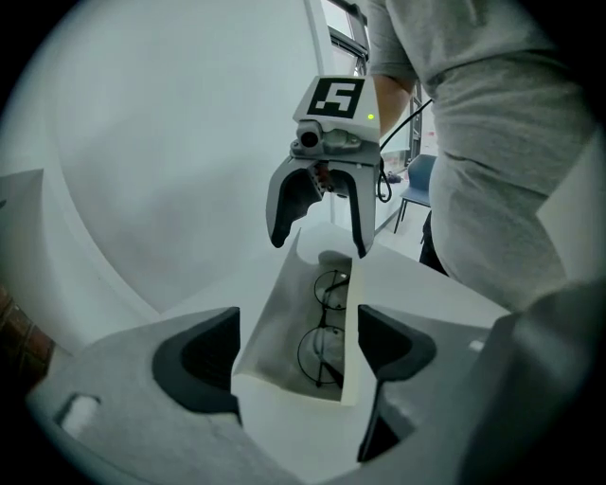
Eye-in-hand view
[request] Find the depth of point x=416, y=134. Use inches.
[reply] roughly 78.0 in
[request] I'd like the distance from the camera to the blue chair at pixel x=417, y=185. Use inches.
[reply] roughly 48.9 in
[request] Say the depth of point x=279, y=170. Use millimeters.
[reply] roughly 162 mm
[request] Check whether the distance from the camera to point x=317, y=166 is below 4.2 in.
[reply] no
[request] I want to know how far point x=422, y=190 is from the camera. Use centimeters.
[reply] roughly 120.2 cm
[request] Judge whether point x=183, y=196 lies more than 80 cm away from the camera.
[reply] no
